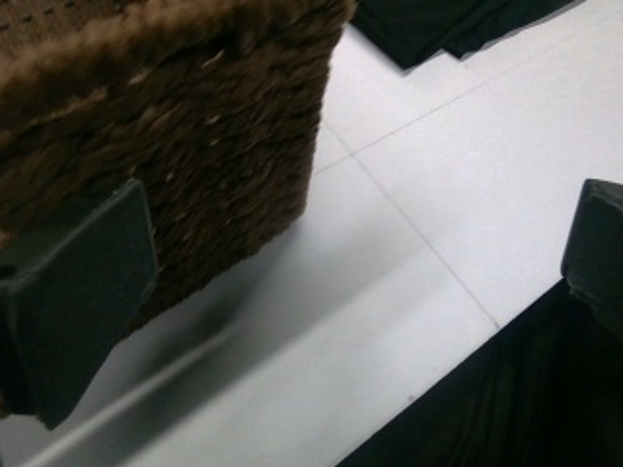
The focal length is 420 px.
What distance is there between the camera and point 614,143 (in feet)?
0.75

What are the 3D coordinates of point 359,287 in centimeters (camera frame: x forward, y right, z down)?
(18.3, 2.1, 2.3)

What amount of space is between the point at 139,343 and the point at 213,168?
8.5 centimetres

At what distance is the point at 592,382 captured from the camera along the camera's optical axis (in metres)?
0.20

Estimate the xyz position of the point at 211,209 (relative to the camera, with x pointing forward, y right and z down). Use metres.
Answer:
(0.138, -0.032, -0.008)

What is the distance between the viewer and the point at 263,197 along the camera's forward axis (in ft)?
0.50

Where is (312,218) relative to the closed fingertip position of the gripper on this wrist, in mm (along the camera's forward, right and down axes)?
(89, -9, -2)

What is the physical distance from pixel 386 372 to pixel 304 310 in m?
0.04

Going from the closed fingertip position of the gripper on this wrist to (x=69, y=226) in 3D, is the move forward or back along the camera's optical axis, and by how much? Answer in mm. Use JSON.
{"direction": "back", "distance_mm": 42}

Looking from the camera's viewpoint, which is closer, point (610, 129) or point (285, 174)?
point (285, 174)

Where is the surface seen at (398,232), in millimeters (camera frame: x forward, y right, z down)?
(196, 41, 0)

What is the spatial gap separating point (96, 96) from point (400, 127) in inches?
6.82

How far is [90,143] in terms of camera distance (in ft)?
0.28

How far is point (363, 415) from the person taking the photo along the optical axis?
16.0 centimetres

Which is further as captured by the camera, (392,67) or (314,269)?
(392,67)

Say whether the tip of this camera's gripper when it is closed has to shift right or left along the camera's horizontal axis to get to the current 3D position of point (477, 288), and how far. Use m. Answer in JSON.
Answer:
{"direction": "right", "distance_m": 0.065}

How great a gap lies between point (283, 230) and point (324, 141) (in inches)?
2.35

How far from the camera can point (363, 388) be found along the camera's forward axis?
0.539 ft

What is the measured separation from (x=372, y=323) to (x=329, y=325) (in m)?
0.02

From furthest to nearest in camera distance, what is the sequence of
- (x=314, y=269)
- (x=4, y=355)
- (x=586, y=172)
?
(x=586, y=172)
(x=314, y=269)
(x=4, y=355)

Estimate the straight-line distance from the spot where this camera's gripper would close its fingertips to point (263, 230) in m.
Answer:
0.07

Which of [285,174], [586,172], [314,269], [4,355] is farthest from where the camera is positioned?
[586,172]

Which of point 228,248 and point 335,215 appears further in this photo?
point 335,215

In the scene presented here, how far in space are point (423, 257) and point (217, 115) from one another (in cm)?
12.2

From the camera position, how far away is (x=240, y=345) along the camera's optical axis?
0.554 feet

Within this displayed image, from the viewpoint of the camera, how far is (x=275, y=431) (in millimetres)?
156

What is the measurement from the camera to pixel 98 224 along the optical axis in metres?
0.07
